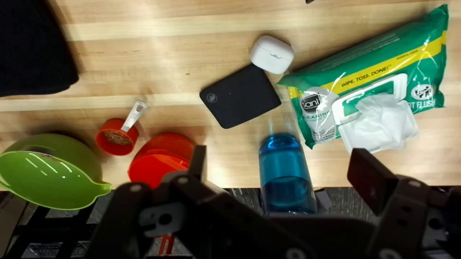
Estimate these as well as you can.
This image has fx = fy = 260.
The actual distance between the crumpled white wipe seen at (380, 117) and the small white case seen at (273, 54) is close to 187 millimetres.
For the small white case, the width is 63 millimetres.
